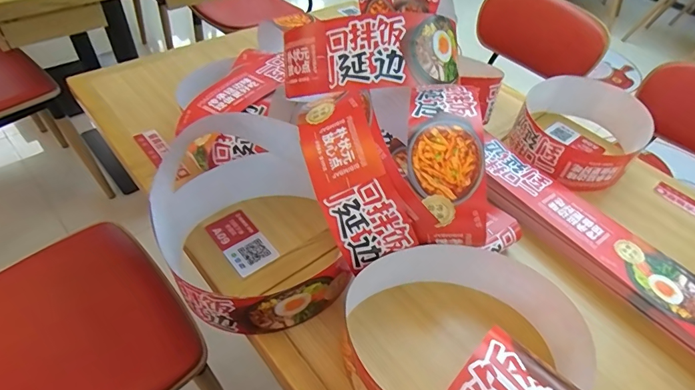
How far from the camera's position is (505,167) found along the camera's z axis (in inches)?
24.52

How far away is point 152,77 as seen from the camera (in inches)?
31.95

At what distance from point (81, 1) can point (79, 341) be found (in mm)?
788

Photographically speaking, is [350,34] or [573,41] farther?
[573,41]

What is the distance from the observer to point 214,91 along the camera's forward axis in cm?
58.7

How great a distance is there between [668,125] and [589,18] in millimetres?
335

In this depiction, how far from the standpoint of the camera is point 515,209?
1.868ft

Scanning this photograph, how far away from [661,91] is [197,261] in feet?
3.611

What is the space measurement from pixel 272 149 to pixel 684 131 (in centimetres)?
100.8

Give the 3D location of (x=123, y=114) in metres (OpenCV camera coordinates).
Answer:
(-0.423, -0.152, 0.796)

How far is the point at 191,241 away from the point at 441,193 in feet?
1.059

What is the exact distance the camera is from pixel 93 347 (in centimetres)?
79.5

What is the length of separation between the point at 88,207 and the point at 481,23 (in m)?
1.449

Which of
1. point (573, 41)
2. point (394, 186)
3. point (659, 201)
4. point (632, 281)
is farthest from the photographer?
point (573, 41)

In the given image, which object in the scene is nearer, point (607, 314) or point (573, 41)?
point (607, 314)

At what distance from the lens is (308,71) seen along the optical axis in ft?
1.624

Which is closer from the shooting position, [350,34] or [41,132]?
[350,34]

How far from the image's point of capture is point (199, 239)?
539mm

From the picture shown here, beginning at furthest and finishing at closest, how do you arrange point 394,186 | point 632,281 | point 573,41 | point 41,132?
point 41,132 → point 573,41 → point 632,281 → point 394,186

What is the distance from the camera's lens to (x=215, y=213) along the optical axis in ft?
1.851

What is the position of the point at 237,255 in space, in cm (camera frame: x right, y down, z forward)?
(-13.9, 7.6, 52.3)

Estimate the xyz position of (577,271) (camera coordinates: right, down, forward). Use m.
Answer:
(0.301, 0.100, 0.530)

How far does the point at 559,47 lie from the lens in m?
1.117
